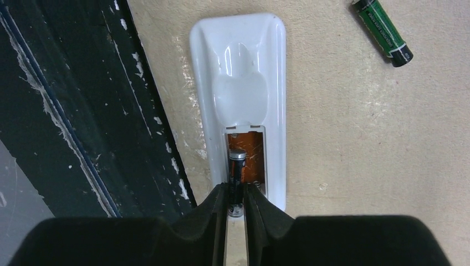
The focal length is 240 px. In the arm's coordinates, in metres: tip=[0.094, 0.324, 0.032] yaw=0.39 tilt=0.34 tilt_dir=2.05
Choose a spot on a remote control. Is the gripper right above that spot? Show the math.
Remote control: pixel (238, 72)
Where the gripper would land: (236, 178)
Error right in the image ≈ 0.001 m
Error up in the image ≈ 0.066 m
Image right, in the arm's axes = (cos(yaw), sin(yaw)) = (cos(0.39), sin(0.39)) = (0.925, 0.380)
Image up, in the arm's axes = (-sin(yaw), cos(yaw)) = (-0.380, 0.925)
Move = error right * image right + error up * image up = 0.001 * (0.925, 0.380) + 0.066 * (-0.380, 0.925) = (-0.024, 0.061) m
New position = tip + move = (0.094, 0.324) + (-0.024, 0.061) = (0.070, 0.385) m
Distance to move = sqrt((-0.024)^2 + 0.061^2) = 0.066 m
Lined up (within 0.02 m)? 0.066 >= 0.02, so no
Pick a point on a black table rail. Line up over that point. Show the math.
Black table rail: pixel (83, 111)
Where the gripper would land: (236, 178)
Error right in the image ≈ -0.099 m
Error up in the image ≈ 0.035 m
Image right, in the arm's axes = (cos(yaw), sin(yaw)) = (cos(0.39), sin(0.39)) = (0.925, 0.380)
Image up, in the arm's axes = (-sin(yaw), cos(yaw)) = (-0.380, 0.925)
Move = error right * image right + error up * image up = -0.099 * (0.925, 0.380) + 0.035 * (-0.380, 0.925) = (-0.105, -0.005) m
New position = tip + move = (0.094, 0.324) + (-0.105, -0.005) = (-0.011, 0.319) m
Distance to move = sqrt((-0.105)^2 + (-0.005)^2) = 0.105 m
Lined up before the move (within 0.02 m)? 0.105 >= 0.02, so no
